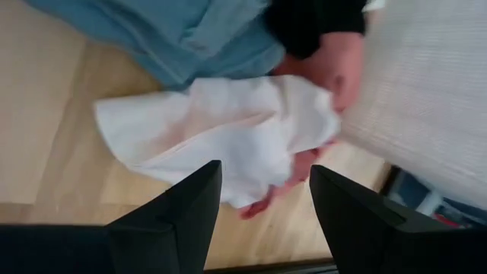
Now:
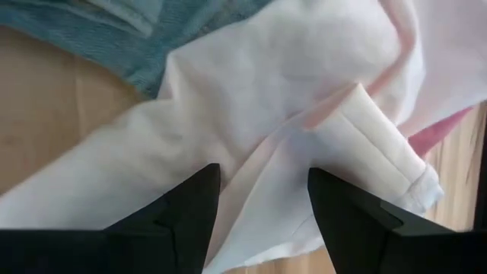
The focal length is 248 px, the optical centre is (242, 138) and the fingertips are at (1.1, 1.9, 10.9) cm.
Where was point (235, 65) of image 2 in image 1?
[220, 95]
